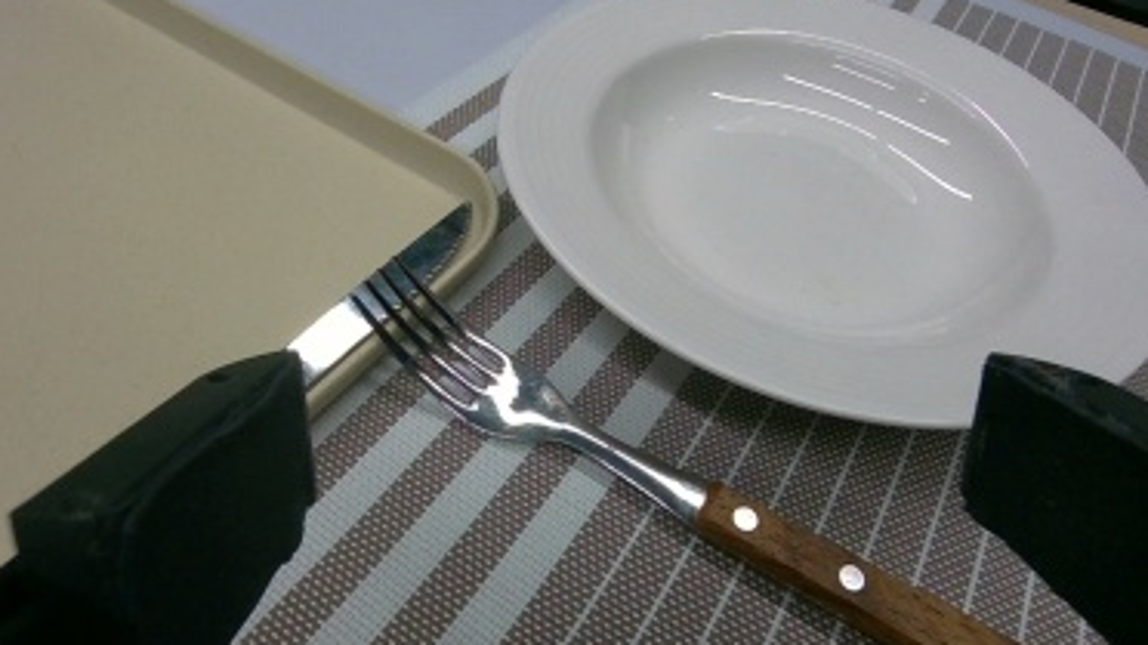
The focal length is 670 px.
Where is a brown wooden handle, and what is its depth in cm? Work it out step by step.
Pixel: (939, 637)
Edge pixels: (883, 644), (914, 586)
Apparent span = √((914 − 883)² + (644 − 586)²) = 66 px
True span ≈ 1.5 cm
Distance = focal length × true span ÷ apparent span = 670 × 1.5 ÷ 66 = 15.2 cm
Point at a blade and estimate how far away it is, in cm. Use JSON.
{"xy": [337, 331], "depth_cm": 17.7}
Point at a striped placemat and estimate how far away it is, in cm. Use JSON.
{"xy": [492, 578], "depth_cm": 15.7}
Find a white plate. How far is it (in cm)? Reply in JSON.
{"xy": [816, 189], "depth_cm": 24.3}
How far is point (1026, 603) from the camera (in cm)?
16.5
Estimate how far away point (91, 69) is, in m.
0.255
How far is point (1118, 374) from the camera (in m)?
0.167
